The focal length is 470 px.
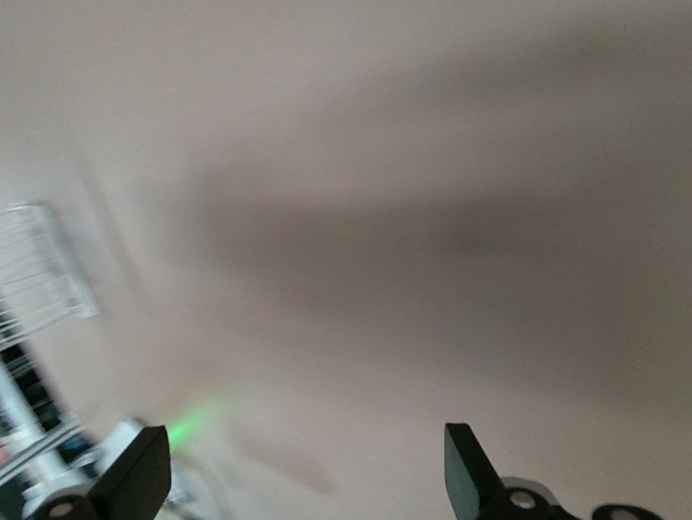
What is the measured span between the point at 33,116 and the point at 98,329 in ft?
1.44

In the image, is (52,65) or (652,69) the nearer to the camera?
(652,69)

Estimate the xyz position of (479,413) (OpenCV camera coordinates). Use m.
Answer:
(0.112, 0.129, 0.392)

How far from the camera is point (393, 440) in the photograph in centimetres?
48.3

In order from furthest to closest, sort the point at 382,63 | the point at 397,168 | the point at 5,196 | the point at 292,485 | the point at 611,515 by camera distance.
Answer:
the point at 5,196 > the point at 292,485 > the point at 397,168 > the point at 382,63 > the point at 611,515

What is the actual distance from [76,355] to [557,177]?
1.19m

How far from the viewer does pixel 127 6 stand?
0.45 meters

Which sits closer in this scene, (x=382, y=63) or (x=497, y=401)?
(x=382, y=63)

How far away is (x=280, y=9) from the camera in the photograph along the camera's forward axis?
341 millimetres

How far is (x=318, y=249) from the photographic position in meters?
0.43

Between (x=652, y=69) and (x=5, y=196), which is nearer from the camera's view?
(x=652, y=69)

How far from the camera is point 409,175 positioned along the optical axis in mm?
335

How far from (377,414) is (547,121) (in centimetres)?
33.1

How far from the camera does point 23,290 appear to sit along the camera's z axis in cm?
106.1

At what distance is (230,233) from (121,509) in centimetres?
40.4

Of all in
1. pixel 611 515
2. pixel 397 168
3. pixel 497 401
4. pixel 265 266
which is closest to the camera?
pixel 611 515

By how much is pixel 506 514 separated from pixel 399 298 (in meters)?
0.29

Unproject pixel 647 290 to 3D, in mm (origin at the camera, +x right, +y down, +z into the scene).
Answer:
(174, 17, 269)

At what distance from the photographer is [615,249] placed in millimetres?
271

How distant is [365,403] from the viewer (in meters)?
0.48

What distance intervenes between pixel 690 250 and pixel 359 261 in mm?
230

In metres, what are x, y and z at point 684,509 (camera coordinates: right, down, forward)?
(0.227, 0.168, 0.315)

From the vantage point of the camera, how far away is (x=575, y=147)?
0.26 m
